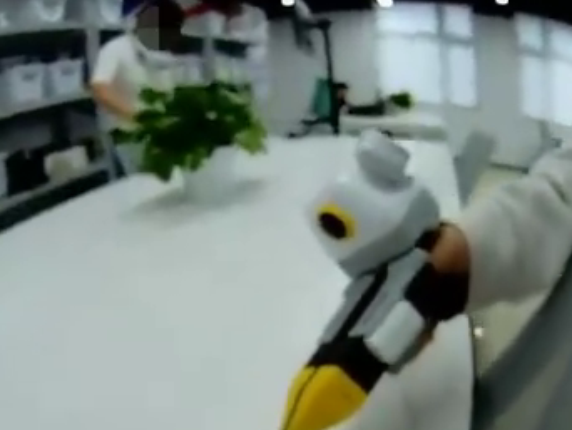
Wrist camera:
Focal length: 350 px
[request] At what distance from the camera does the point at x=179, y=201 appear, in inches?
[reply] 35.4 inches.
[request] Pick the nearer of the point at x=482, y=394 and the point at x=27, y=67.
[reply] The point at x=482, y=394.
[request] How far does the camera sit from the point at x=17, y=238, in inches?
[reply] 30.6 inches.
[request] Can you estimate how far the point at x=27, y=67 is from the point at x=0, y=148, in inches?
[reply] 29.4 inches.
[request] From where this photo was taken, how far away is the point at x=0, y=148, in inches?
[reply] 77.1 inches.
[request] Is the point at x=300, y=189 less than 20 inches away from where the picture was taken? True or false?
[reply] False.
[request] Calculate the distance from the point at x=179, y=201 to the point at x=482, y=394. (Unit: inches)
[reply] 31.9 inches.
[request] Looking at this photo, what's the depth of the point at x=340, y=66, in inches?
[reply] 192.1 inches.
